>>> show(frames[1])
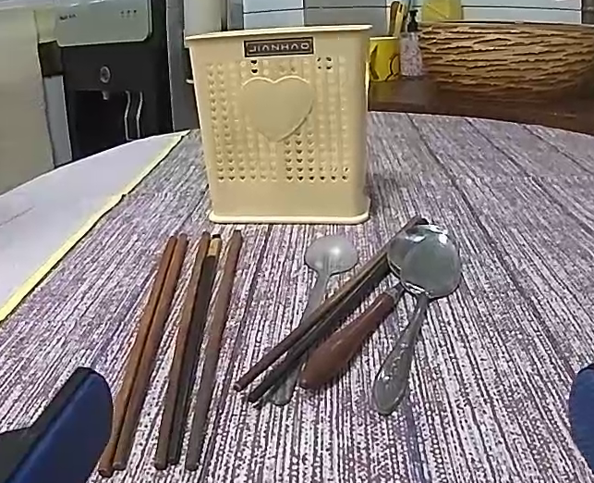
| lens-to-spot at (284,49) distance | 40.4 cm |
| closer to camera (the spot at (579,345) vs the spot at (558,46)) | the spot at (579,345) |
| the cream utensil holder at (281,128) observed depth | 43.0 cm |
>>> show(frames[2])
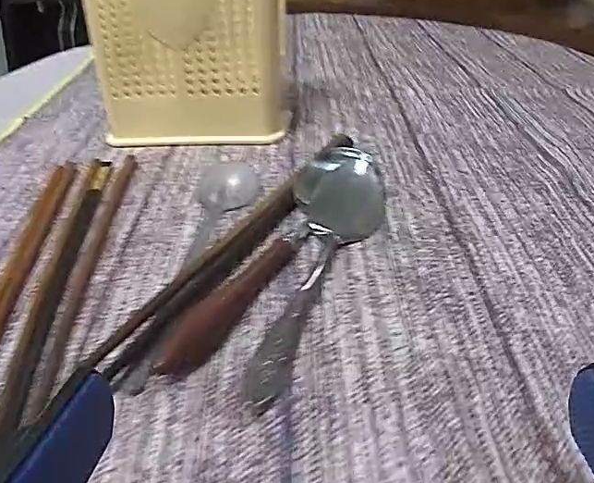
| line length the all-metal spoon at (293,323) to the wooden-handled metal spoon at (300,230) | 7.0 cm |
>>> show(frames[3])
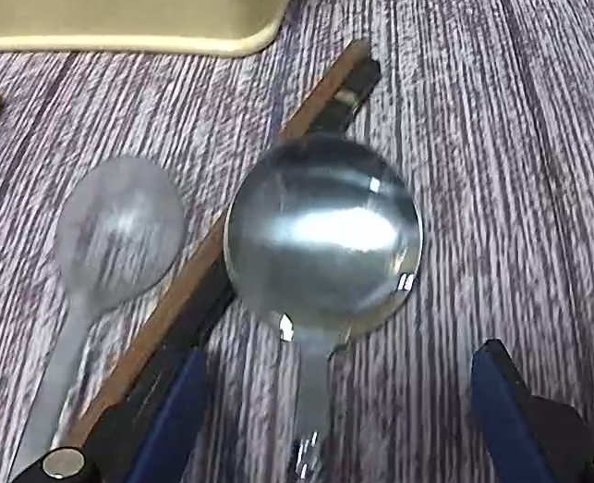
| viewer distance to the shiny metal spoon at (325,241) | 12.5 cm |
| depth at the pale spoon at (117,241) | 15.0 cm |
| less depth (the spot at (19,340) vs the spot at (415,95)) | the spot at (19,340) |
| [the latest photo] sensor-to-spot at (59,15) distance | 18.9 cm |
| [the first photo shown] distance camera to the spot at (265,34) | 40.1 cm |
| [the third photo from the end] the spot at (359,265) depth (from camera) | 38.1 cm |
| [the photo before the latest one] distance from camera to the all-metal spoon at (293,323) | 22.5 cm |
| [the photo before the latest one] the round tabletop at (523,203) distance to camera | 29.6 cm |
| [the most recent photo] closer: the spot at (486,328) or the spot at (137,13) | the spot at (486,328) |
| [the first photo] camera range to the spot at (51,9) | 110.7 cm |
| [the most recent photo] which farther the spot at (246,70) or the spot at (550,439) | the spot at (246,70) |
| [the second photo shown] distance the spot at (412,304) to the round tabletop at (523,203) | 11.1 cm |
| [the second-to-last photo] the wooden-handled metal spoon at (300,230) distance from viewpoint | 28.4 cm |
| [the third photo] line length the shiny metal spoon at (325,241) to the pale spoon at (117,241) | 6.0 cm |
